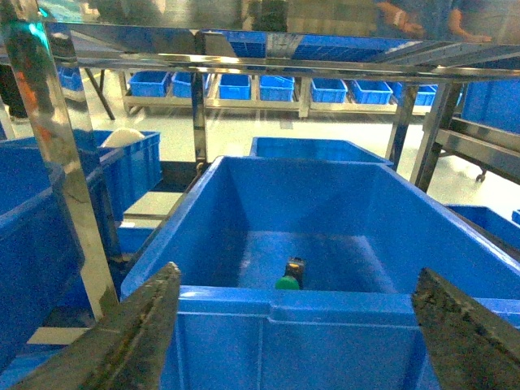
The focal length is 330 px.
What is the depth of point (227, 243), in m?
0.670
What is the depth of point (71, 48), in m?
0.292
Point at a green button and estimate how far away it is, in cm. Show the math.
Position in the image: (288, 282)
Endpoints: (276, 283), (297, 283)
Size in the image = 297 - 276 = 21 px
Physical size: about 3.2 cm
Depth = focal length * physical size / size in the image = 330 * 3.2 / 21 = 50.3 cm
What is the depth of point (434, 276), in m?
0.093
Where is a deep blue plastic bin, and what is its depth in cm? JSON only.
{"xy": [366, 231], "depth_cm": 72.2}
